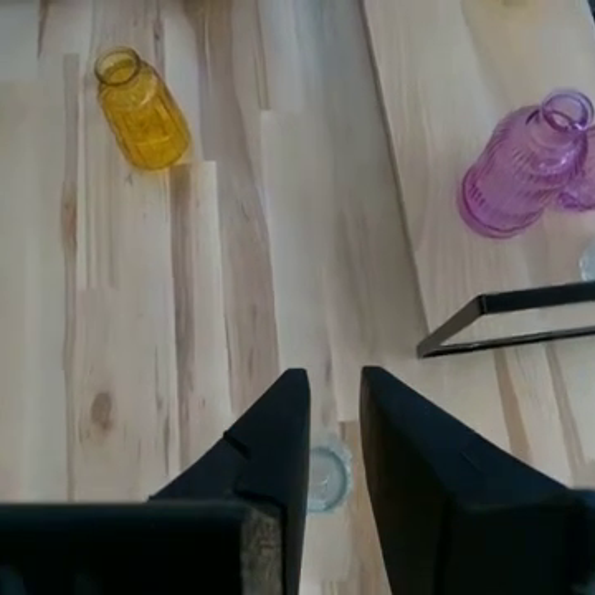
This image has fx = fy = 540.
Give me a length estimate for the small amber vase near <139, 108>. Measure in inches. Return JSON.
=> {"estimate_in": 4.3}
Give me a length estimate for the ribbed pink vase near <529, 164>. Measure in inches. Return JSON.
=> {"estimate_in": 4.8}
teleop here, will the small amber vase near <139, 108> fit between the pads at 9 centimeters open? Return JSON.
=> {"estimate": true}
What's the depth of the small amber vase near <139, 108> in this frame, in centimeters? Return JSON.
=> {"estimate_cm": 43.0}
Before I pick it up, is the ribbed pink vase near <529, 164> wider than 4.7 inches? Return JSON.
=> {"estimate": false}
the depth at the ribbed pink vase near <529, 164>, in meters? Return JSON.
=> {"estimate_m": 0.343}
